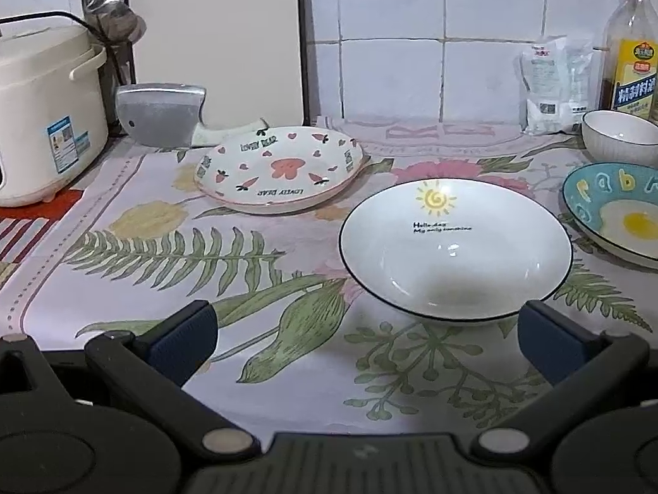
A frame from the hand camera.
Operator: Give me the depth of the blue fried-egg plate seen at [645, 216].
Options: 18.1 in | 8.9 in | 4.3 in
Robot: 18.1 in
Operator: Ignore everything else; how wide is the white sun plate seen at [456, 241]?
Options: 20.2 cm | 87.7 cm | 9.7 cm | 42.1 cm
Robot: 20.2 cm
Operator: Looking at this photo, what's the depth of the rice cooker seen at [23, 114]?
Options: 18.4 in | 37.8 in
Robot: 18.4 in
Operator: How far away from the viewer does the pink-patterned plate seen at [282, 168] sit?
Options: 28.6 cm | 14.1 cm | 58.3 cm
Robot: 58.3 cm
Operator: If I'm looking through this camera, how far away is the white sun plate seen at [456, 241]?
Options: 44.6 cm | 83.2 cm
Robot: 44.6 cm
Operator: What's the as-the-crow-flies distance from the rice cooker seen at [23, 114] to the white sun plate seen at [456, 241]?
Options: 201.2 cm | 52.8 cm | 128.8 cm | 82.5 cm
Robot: 52.8 cm
